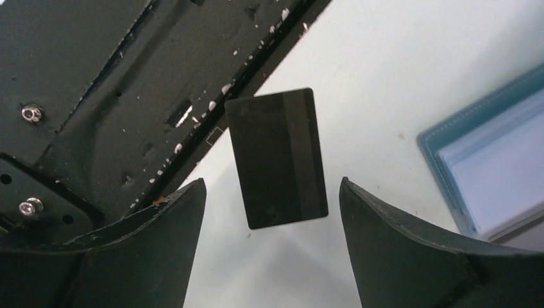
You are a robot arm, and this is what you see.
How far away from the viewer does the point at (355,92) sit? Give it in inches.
Roughly 6.6 inches
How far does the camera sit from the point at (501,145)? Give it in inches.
Roughly 6.6 inches
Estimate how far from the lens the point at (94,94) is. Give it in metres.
Roughly 0.157 metres
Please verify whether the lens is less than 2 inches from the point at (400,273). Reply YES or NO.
NO
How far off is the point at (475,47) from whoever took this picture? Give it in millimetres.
Roughly 167 millimetres
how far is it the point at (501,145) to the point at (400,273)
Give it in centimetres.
Roughly 13.9 centimetres
